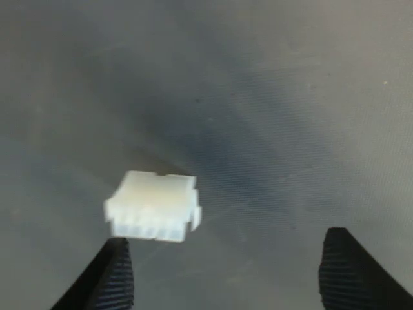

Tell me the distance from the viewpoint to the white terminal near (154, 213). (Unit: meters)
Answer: 0.123 meters.
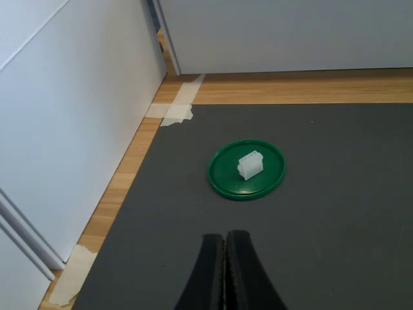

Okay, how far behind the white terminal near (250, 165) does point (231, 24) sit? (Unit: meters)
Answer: Depth difference is 0.110 meters.
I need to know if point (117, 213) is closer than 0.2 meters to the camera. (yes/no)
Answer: No
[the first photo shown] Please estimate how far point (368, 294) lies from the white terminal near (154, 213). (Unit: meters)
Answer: roughly 0.064 meters
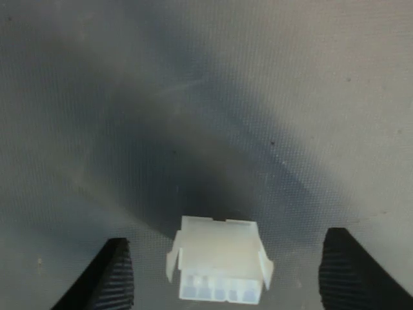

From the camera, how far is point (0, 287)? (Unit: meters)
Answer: It's roughly 0.139 meters from the lens.
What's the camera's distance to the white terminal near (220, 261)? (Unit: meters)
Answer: 0.110 meters or so.
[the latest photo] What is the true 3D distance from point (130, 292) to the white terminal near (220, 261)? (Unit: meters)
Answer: Close to 0.027 meters.
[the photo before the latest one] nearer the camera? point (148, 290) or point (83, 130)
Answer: The closer one is point (148, 290).
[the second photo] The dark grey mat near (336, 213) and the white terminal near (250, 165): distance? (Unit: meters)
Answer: It's about 0.099 meters.
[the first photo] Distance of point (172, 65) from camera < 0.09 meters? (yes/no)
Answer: No
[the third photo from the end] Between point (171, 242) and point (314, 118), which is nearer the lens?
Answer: Point (314, 118), it seems.
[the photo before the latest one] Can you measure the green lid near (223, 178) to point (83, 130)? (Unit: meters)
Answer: Straight line: 0.162 meters.
